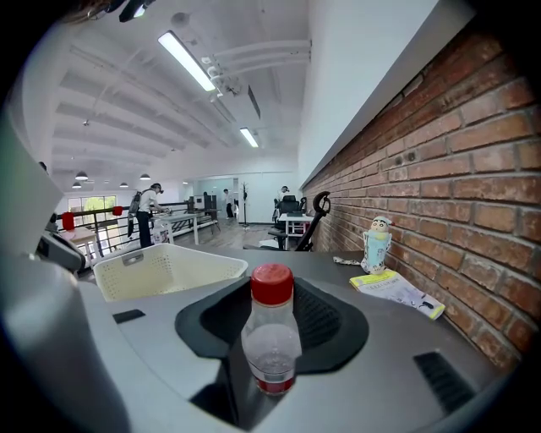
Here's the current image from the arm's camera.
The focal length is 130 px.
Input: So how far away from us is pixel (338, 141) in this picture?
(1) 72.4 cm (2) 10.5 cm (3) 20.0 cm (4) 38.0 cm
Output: 1
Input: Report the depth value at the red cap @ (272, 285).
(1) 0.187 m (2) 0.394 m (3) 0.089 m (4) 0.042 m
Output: 3
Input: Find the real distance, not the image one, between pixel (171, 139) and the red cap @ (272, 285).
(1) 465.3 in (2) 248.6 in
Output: 2
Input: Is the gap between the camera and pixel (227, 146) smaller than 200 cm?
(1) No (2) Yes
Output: 1
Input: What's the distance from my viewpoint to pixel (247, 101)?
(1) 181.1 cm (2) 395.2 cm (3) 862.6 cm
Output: 1
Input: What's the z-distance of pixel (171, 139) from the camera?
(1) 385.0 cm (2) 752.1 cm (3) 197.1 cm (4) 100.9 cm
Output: 1
